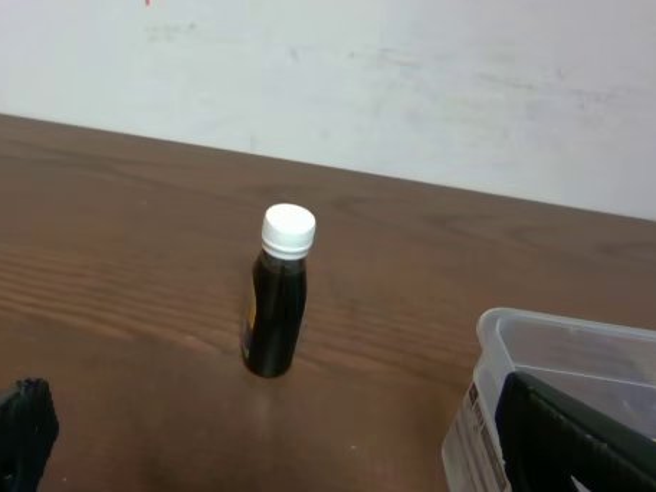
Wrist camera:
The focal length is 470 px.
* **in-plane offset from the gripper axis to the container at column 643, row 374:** right 20.3 cm / down 10.5 cm
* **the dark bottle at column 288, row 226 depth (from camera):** 25.9 cm
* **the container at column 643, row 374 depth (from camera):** 24.8 cm
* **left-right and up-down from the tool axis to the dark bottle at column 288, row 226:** right 1.3 cm / down 3.8 cm
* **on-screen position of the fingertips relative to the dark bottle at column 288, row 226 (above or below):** below
